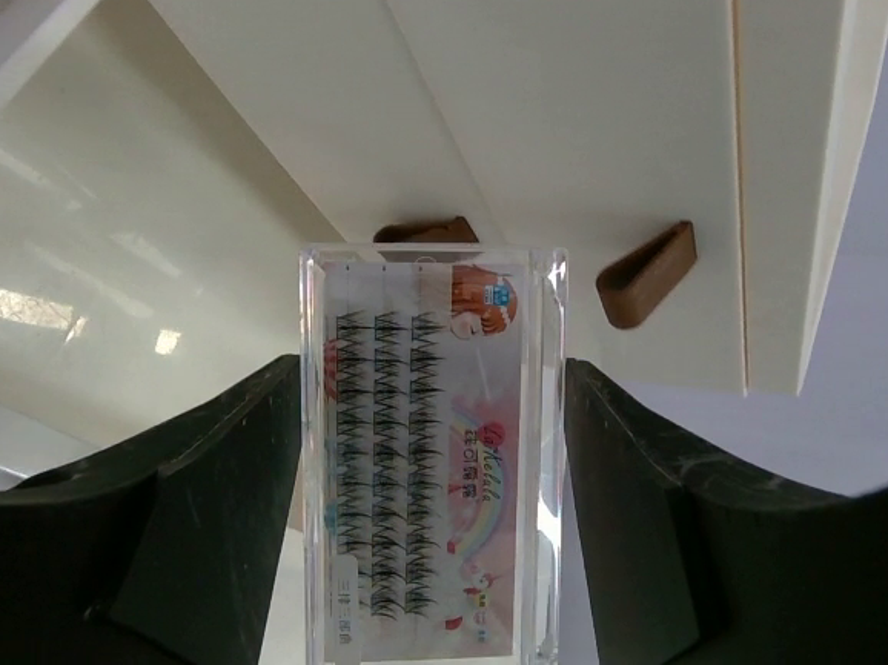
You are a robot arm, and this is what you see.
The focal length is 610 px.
(1) I need the width of the small brown handle at column 632, row 284.
Solution: 1.7 cm
(2) I need the length of the small brown handle at column 632, row 284.
Solution: 3.3 cm
(3) From this vantage point, how far off is the small brown handle at column 632, row 284?
Solution: 17.9 cm
